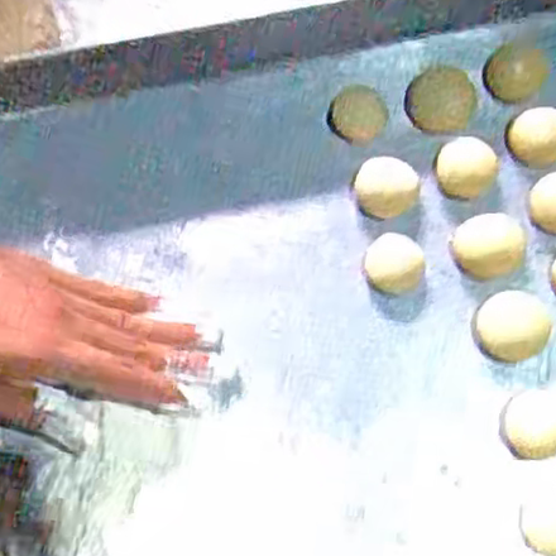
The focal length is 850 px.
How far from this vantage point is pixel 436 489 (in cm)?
43.2

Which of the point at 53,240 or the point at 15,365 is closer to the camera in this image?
the point at 15,365

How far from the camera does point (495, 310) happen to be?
44.3 cm

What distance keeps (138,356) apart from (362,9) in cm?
22.3

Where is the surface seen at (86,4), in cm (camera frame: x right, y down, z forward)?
(-10.9, -15.7, 49.4)

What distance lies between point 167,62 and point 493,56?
18.7 cm

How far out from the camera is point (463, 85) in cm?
49.2

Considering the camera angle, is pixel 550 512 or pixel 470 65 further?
pixel 470 65

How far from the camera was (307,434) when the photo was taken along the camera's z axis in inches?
17.24

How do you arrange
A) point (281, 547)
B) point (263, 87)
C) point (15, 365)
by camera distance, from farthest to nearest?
1. point (263, 87)
2. point (281, 547)
3. point (15, 365)

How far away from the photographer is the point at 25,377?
0.378 m

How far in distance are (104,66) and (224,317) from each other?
14.7 cm

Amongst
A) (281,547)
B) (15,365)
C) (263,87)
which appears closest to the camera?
(15,365)

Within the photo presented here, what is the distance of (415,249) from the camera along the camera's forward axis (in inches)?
18.20

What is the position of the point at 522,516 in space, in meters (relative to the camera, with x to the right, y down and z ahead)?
(0.125, 0.122, 0.425)

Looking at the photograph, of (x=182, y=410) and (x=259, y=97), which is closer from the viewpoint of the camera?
(x=182, y=410)

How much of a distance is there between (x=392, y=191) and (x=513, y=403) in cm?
13.2

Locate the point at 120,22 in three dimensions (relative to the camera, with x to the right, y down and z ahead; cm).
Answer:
(-9.2, -15.0, 50.5)

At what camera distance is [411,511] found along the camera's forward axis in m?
0.429

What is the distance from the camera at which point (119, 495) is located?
414 millimetres

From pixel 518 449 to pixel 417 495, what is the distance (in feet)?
0.191

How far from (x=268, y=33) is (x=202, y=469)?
0.232 meters

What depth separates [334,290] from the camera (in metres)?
0.459
